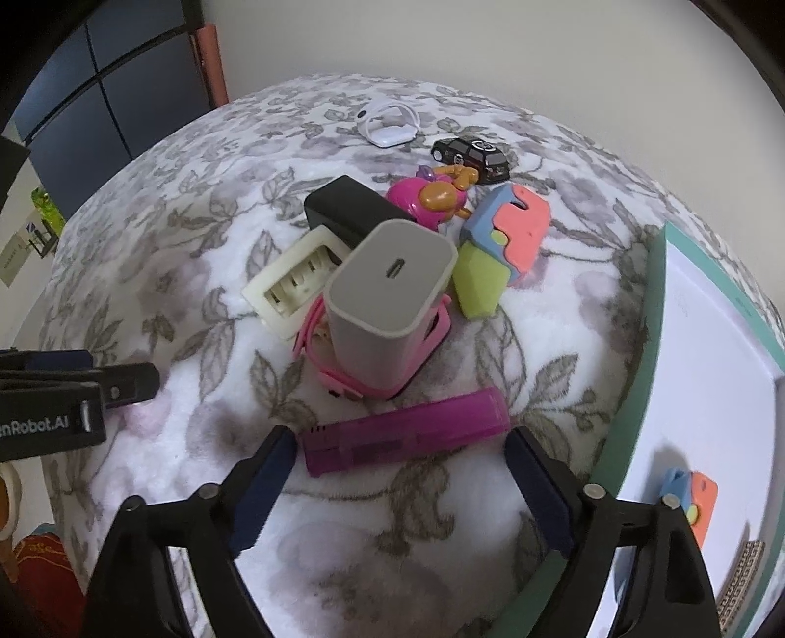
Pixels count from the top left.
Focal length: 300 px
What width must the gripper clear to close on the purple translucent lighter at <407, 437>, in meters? 0.020 meters.
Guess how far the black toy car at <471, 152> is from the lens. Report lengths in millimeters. 187 millimeters.
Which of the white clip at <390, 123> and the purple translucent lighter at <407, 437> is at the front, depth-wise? The purple translucent lighter.
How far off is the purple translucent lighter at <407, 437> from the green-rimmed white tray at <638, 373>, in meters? 0.111 meters.
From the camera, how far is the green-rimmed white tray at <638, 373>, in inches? 4.3 inches.
